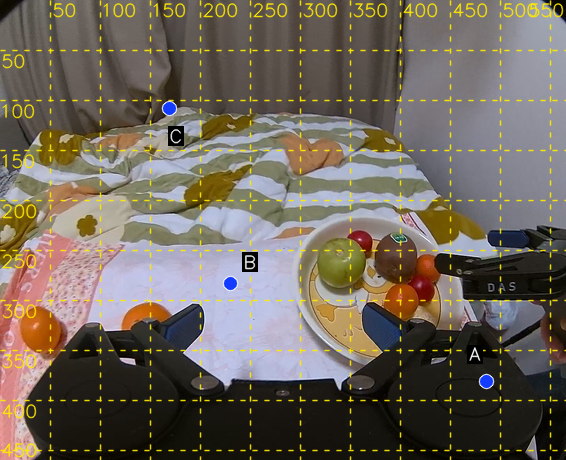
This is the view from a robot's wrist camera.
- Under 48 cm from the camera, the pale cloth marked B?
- yes
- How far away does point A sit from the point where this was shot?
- roughly 4.9 cm
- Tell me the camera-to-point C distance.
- roughly 112.0 cm
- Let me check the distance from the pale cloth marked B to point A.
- roughly 27.6 cm
